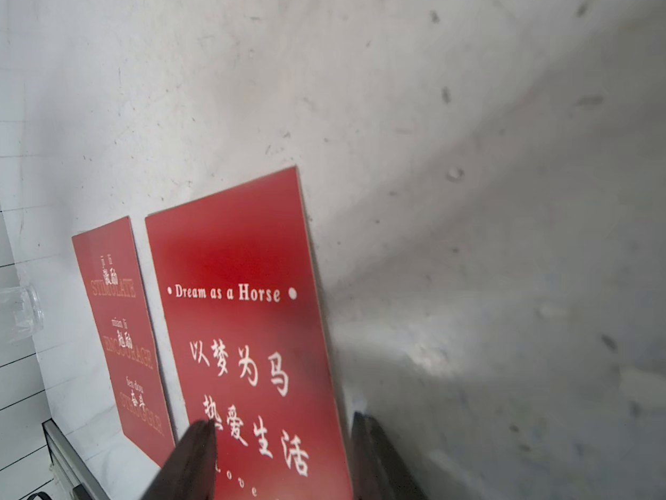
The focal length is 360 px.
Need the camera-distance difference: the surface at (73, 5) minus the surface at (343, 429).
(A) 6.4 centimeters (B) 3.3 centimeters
A
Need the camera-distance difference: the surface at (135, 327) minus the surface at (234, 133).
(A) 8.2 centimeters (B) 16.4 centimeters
A
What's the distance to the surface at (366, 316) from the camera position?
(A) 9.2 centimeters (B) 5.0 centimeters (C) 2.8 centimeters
A
